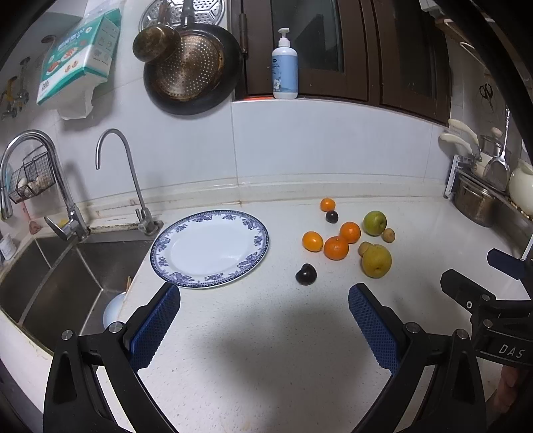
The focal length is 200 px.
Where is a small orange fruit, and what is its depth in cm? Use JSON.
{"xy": [335, 247], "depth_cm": 30.8}
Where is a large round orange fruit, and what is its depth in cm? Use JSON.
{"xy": [350, 230], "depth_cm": 34.1}
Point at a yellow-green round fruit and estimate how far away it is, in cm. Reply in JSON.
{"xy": [376, 262], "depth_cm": 26.1}
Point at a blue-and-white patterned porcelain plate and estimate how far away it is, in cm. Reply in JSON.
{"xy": [210, 248], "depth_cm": 35.5}
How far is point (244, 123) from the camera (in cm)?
41.5
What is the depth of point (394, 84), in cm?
39.8
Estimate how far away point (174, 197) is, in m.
0.49
